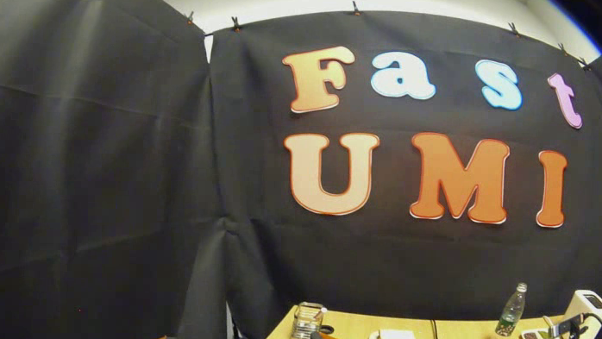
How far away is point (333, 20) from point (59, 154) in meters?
1.125

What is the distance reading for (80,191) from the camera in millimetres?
470

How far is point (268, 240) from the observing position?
1.029 m

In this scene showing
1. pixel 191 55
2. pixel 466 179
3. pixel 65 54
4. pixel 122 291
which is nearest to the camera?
pixel 65 54

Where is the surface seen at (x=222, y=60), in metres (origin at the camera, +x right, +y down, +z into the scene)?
(-0.323, -0.577, 1.140)

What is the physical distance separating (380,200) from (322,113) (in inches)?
15.82

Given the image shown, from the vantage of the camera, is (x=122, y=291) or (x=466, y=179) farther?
(x=466, y=179)

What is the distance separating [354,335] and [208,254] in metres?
0.610

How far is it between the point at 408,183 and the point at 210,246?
0.748 metres

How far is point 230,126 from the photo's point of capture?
109.2 centimetres

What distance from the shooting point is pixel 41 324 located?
275 mm

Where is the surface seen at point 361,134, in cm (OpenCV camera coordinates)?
(21.2, -13.9, 93.7)

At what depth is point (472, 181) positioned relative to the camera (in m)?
0.791

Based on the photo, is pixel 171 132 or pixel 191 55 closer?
pixel 171 132

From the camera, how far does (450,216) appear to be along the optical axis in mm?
811

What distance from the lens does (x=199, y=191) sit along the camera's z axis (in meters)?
0.945

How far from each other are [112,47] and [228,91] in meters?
0.564

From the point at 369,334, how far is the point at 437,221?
0.457m

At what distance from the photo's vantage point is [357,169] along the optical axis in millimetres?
931

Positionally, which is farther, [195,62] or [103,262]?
[195,62]

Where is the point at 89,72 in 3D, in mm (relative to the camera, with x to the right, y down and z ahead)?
(-501, -319, 511)

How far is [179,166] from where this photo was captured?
854 millimetres

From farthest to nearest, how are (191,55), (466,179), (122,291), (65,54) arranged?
1. (191,55)
2. (466,179)
3. (122,291)
4. (65,54)
